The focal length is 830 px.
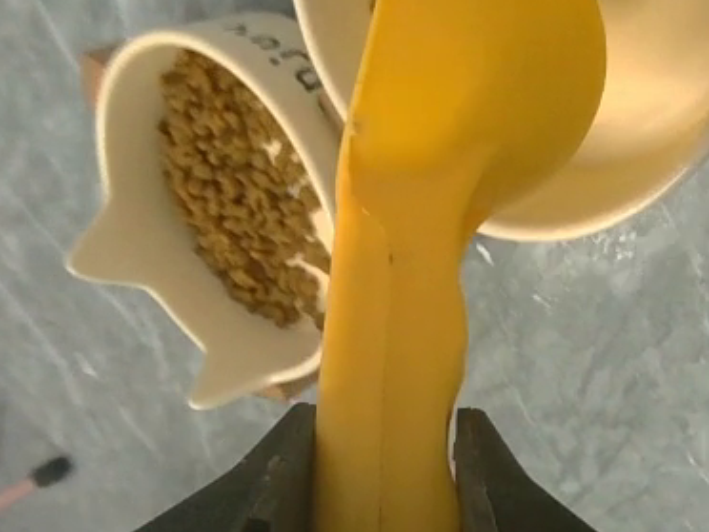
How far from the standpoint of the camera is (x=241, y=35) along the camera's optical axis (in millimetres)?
261

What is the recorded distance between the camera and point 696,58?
0.178 metres

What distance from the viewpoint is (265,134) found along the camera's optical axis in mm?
295

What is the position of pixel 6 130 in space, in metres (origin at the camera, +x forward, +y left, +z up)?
(0.500, 0.199, 0.077)

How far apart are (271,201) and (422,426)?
19.3 cm

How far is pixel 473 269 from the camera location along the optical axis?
29.1 centimetres

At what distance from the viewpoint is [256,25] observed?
0.271 metres

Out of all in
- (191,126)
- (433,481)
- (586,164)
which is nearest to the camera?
(433,481)

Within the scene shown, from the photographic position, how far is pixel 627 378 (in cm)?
26.3

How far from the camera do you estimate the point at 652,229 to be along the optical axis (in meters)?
0.237

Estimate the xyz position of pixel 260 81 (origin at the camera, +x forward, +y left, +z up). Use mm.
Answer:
(249, 27, 54)

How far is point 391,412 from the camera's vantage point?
120mm

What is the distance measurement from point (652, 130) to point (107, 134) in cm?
21.0

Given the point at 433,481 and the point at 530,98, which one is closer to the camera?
the point at 433,481

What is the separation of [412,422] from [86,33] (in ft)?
1.099

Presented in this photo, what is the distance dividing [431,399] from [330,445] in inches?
0.64

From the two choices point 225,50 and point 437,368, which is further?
point 225,50

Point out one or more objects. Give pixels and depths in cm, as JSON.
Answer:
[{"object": "orange scoop", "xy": [448, 109], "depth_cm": 13.9}]
